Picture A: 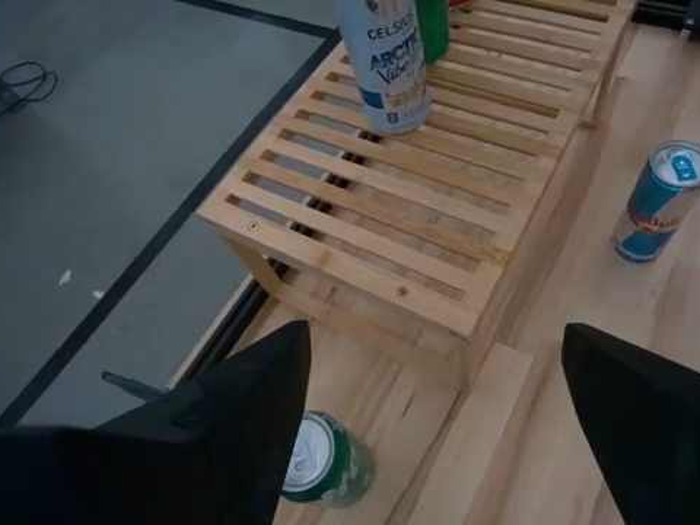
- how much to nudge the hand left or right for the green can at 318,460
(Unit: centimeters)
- Left: 7.2 cm
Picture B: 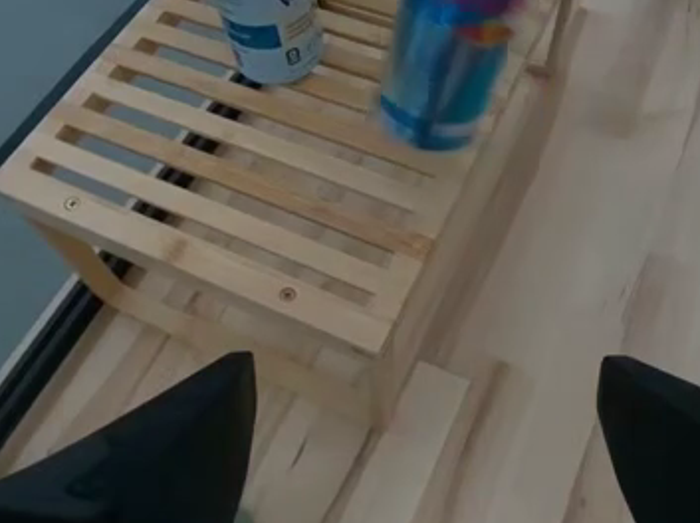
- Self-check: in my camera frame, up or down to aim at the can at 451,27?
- Up
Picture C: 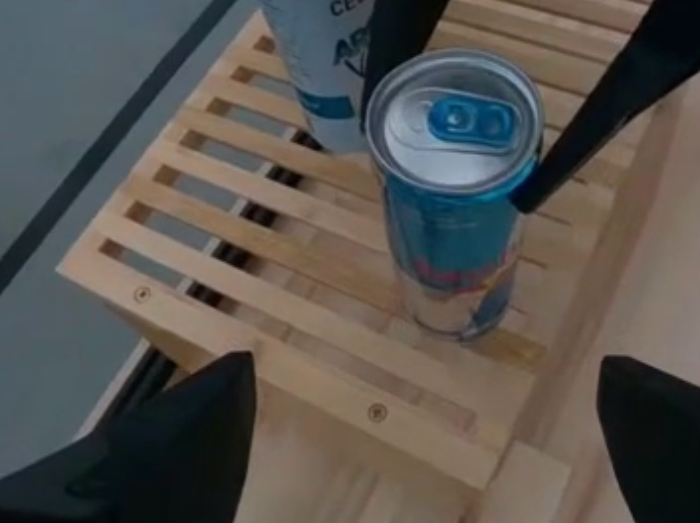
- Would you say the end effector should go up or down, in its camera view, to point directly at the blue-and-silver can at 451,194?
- Up
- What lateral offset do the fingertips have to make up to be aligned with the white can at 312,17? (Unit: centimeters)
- Left: 4.1 cm
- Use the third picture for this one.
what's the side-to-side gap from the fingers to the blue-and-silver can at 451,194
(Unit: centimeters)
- Right: 0.8 cm
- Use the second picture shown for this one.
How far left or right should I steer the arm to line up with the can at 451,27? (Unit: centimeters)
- Right: 1.5 cm
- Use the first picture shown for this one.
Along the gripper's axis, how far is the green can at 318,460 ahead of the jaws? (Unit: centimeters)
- Roughly 16.9 cm
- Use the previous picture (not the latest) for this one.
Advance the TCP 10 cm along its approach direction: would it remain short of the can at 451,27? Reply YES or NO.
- YES
